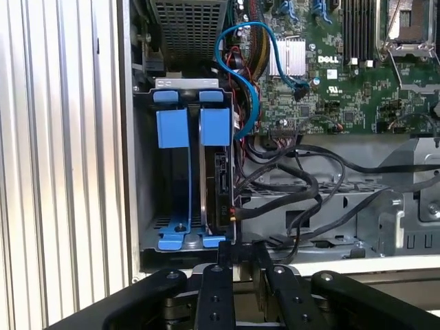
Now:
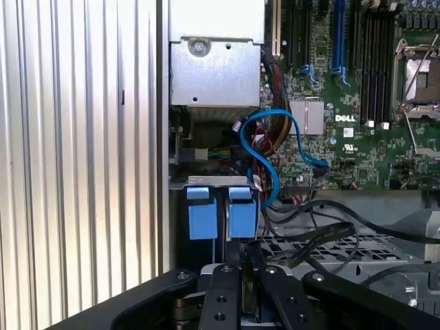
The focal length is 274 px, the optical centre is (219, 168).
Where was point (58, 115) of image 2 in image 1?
[30, 62]
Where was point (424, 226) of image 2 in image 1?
[411, 155]
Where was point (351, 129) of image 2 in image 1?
[335, 71]
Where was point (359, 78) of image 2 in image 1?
[341, 17]
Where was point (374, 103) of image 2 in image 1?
[357, 43]
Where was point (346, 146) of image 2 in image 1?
[330, 88]
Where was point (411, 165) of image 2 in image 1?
[398, 105]
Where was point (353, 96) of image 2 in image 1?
[335, 36]
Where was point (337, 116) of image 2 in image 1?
[319, 57]
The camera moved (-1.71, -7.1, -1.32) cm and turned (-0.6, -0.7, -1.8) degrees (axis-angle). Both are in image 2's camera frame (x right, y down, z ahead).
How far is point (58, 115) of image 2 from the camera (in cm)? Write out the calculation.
Match in image 1: (30, 62)
Lens distortion: small
Corrected for the turn = (30, 62) rotated by (0.6, 0.7, 1.8) degrees = (38, 54)
Parallax in y = 54 − 115 = -61 px
Pixels from centre = 54 − 168 = -114 px
Depth = (focal length × move down − pixels from centre × move ahead) ÷ parallax = (274 × (-7.1) − (-114) × (-1.32)) ÷ (-61) = (-1945.4 − 150.48) ÷ (-61) = -2095.88 ÷ (-61) = 34.4 cm
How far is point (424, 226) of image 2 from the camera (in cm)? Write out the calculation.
Match in image 1: (411, 155)
Lens distortion: small
Corrected for the turn = (411, 155) rotated by (0.6, 0.7, 1.8) degrees = (416, 158)
Parallax in y = 158 − 226 = -68 px
Pixels from centre = 158 − 168 = -10 px
Depth = (focal length × move down − pixels from centre × move ahead) ÷ parallax = (274 × (-7.1) − (-10) × (-1.32)) ÷ (-68) = (-1945.4 − 13.2) ÷ (-68) = -1958.6 ÷ (-68) = 28.8 cm
